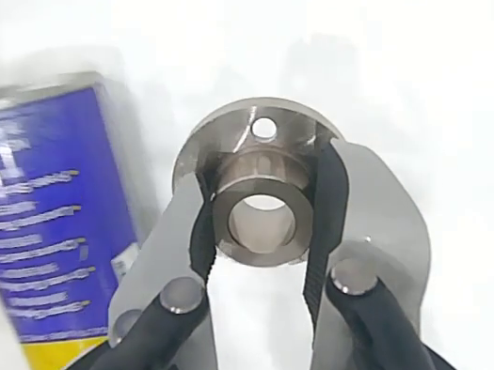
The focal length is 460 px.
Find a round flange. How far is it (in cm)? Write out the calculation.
Position in the image: (256, 150)
Endpoints: (227, 256), (272, 98)
Size in pixels = sqrt((272 - 227)^2 + (256 - 98)^2) = 164 px
Actual size: about 4.6 cm
Depth = focal length * actual size / size in pixels = 460 * 4.6 / 164 = 12.9 cm
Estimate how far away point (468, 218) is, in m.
0.212
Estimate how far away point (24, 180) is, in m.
0.159
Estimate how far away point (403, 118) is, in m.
0.198
